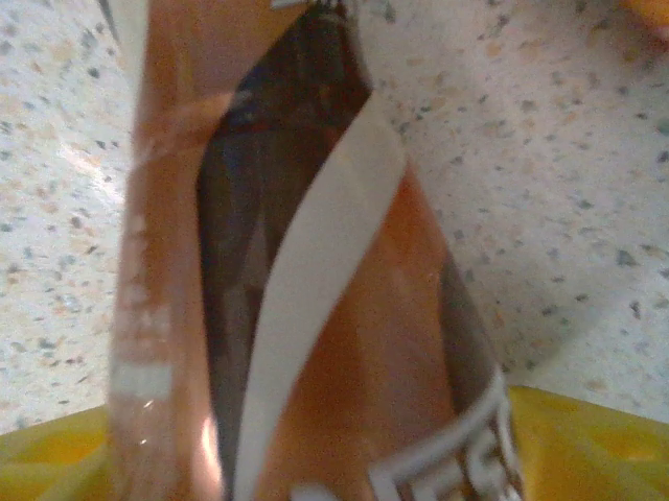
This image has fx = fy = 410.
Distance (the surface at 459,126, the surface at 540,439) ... 61 millimetres
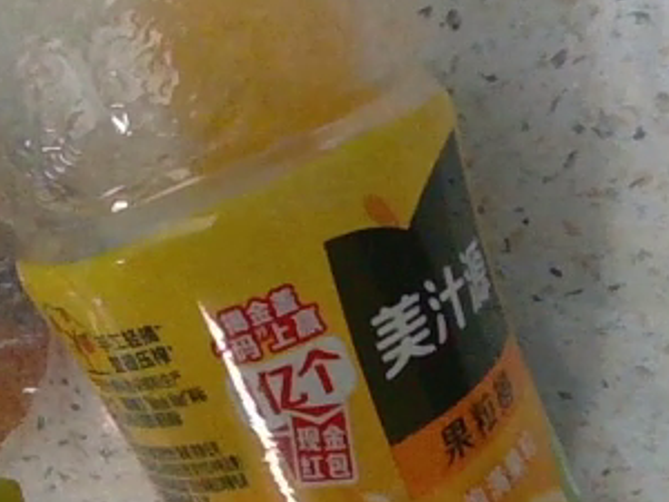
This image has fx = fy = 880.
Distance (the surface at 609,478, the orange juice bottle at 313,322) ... 91 millimetres
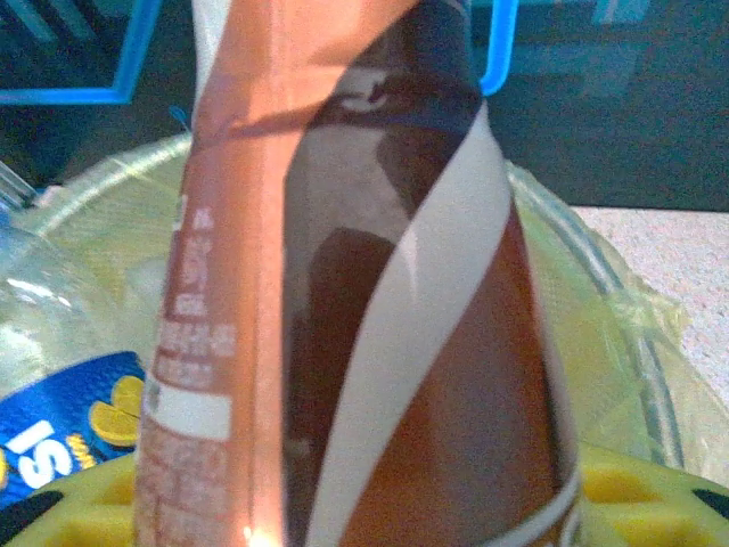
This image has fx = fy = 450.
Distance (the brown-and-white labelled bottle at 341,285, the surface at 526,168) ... 451 millimetres
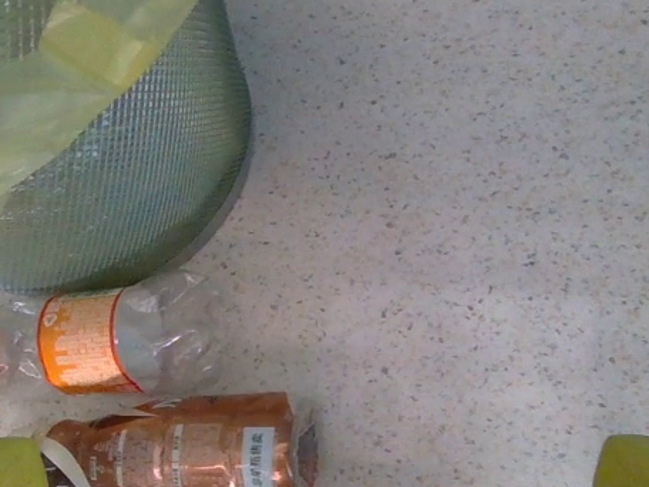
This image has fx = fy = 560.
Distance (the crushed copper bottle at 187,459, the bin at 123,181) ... 124 millimetres
